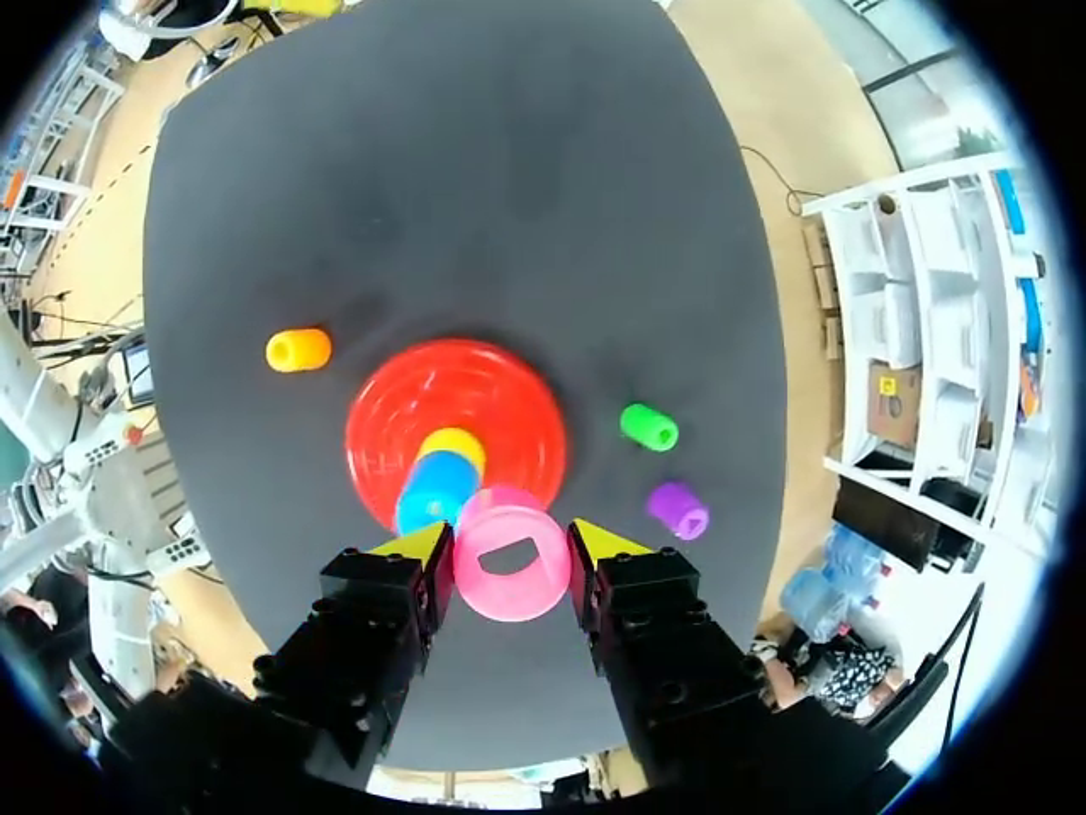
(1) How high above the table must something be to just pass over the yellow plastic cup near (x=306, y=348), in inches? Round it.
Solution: 2
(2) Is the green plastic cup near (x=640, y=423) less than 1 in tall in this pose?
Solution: nope
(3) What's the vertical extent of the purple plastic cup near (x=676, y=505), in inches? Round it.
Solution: 2
